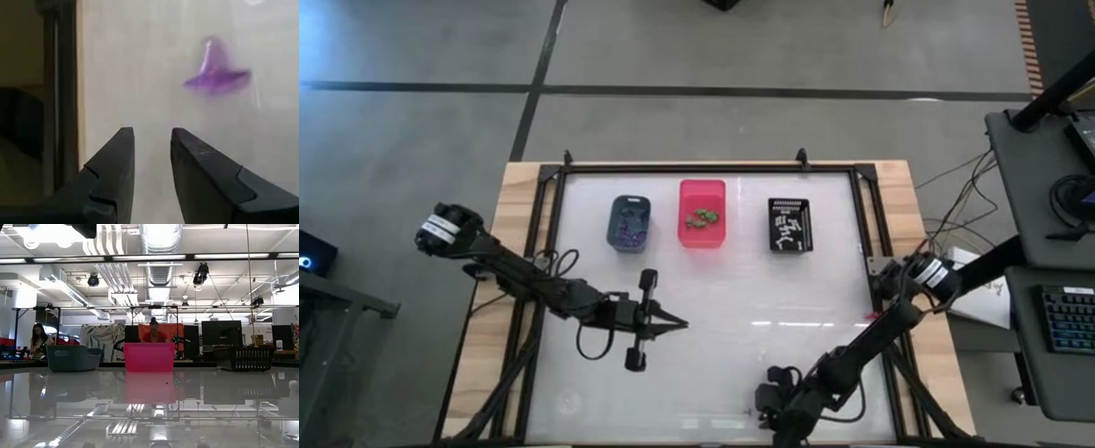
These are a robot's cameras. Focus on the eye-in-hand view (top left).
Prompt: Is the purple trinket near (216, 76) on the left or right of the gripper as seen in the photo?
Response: Right

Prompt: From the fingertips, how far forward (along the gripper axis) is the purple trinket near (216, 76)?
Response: 0.8 in

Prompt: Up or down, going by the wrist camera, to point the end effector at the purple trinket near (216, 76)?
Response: Up

